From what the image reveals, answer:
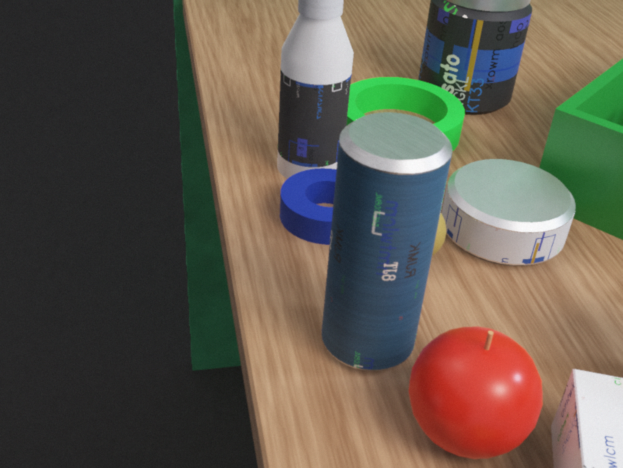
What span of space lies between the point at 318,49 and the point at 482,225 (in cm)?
15.8

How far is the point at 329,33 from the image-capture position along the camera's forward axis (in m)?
0.50

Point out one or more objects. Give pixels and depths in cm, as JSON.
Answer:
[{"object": "can", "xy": [382, 237], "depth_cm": 35.6}]

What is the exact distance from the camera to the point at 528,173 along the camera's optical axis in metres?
0.52

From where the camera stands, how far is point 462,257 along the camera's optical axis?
1.646 feet

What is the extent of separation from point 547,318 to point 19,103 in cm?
177.1

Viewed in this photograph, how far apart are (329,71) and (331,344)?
0.19m

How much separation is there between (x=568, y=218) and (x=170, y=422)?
0.83 m

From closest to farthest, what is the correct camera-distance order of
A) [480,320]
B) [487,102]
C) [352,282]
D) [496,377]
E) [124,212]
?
1. [496,377]
2. [352,282]
3. [480,320]
4. [487,102]
5. [124,212]

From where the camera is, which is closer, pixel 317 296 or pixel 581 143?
pixel 317 296

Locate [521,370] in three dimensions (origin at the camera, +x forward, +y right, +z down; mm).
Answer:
(347, 96, 62)

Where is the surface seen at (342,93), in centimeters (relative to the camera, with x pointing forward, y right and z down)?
(52.6, 2.1, -9.7)

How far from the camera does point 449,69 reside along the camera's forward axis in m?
0.64

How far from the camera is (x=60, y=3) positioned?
2.50 m

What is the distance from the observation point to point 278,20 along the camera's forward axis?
0.82 metres

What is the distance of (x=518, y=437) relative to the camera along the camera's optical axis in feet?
1.14

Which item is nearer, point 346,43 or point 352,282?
point 352,282

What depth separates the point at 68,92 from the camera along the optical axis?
2.00m
